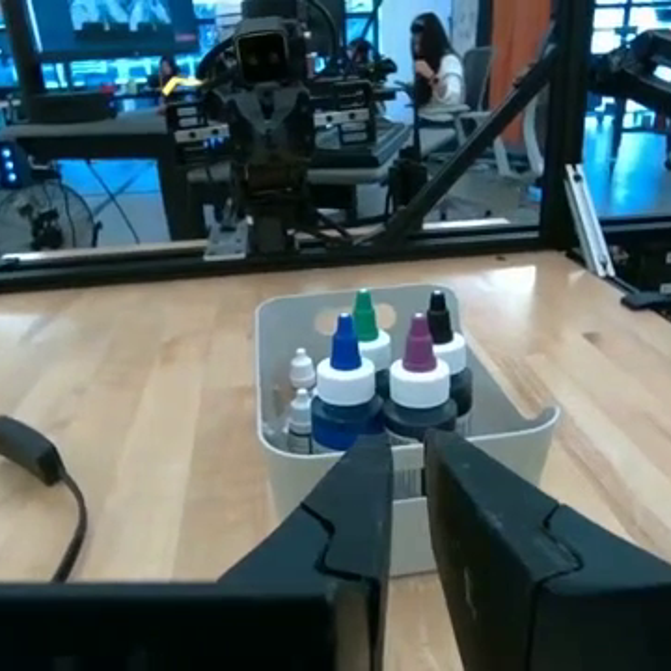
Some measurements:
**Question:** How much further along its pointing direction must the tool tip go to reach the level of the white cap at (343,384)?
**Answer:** 148 mm along the approach axis.

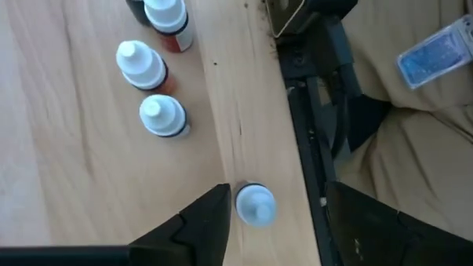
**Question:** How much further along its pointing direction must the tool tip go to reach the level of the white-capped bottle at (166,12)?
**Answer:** 21 mm along the approach axis.

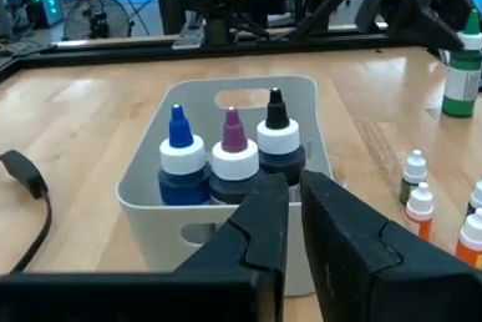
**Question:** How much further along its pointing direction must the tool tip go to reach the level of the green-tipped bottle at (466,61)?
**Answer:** 350 mm along the approach axis.

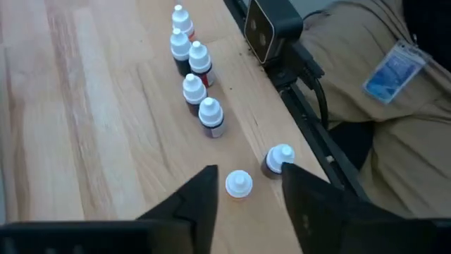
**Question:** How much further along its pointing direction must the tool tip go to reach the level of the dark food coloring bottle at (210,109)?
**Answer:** 53 mm along the approach axis.

